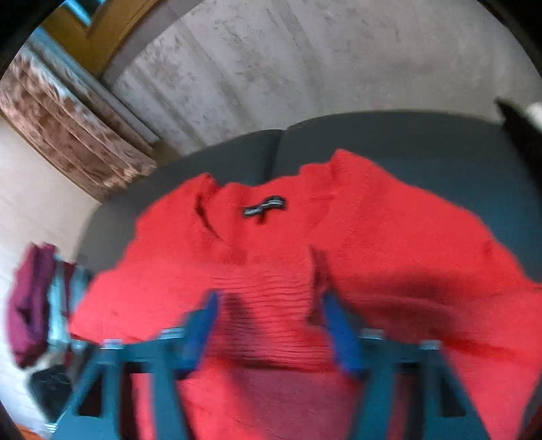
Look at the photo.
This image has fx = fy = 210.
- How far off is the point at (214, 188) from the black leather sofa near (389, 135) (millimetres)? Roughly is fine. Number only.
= 196
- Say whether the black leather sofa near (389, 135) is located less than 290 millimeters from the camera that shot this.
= yes
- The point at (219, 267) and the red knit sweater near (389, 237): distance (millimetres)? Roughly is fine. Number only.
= 120
